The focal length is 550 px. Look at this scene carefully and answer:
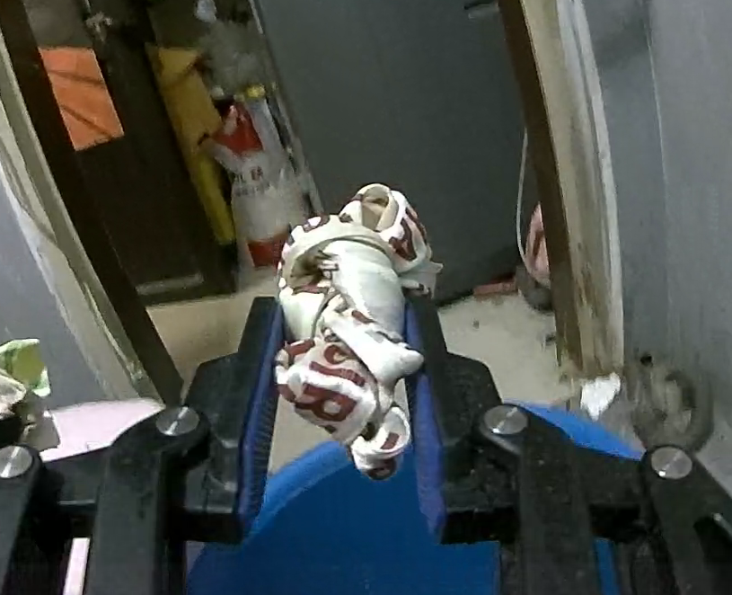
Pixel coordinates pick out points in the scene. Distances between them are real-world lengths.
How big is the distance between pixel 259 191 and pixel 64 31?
724mm

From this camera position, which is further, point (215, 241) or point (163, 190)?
point (215, 241)

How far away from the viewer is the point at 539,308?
3.638 ft

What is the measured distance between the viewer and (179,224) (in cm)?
147.0

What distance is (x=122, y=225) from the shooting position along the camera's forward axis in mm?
1459

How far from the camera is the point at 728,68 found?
468 millimetres

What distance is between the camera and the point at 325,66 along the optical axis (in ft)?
2.992

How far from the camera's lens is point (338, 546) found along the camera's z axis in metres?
0.389

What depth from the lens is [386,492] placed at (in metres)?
0.390

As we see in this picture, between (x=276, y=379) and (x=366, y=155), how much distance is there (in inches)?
37.16

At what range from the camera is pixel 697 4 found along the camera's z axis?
0.467 m

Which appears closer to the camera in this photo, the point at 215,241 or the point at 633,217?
the point at 633,217

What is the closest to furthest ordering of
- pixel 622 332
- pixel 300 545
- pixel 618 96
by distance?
pixel 300 545 → pixel 618 96 → pixel 622 332

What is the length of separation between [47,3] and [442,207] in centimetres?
116.3

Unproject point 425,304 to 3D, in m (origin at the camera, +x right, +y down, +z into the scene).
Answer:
(0.013, 0.002, 0.117)

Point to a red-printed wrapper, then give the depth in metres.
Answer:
(356,318), 0.108 metres

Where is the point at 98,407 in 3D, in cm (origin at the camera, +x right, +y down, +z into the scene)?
(-17.6, 8.2, 33.7)

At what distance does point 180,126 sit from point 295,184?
0.377m
